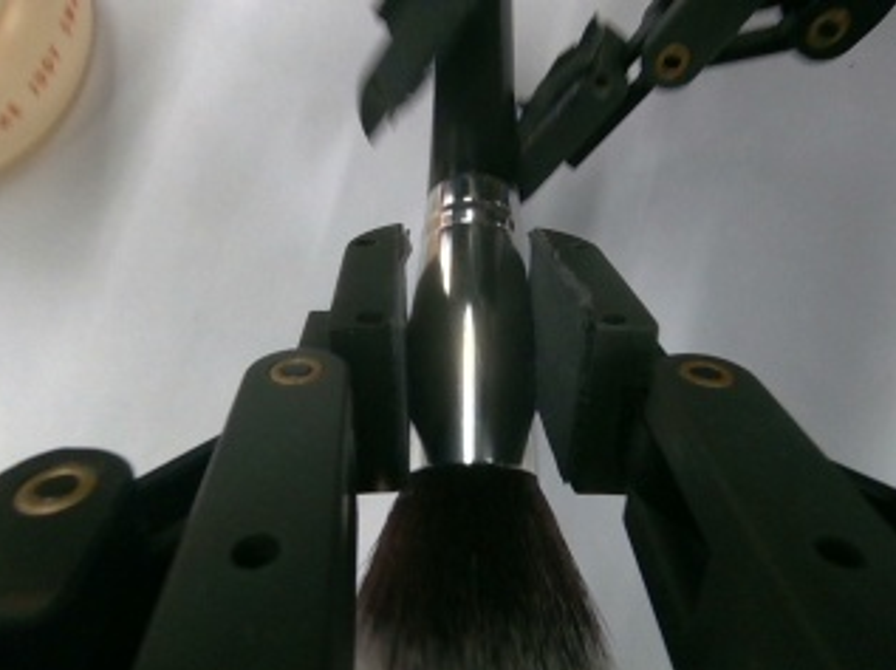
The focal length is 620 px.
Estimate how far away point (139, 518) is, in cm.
6.7
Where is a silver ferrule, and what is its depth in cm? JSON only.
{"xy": [470, 380], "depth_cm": 9.4}
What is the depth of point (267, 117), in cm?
18.7
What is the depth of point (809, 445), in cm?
6.6
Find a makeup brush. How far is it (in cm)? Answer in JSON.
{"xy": [476, 609], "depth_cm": 7.8}
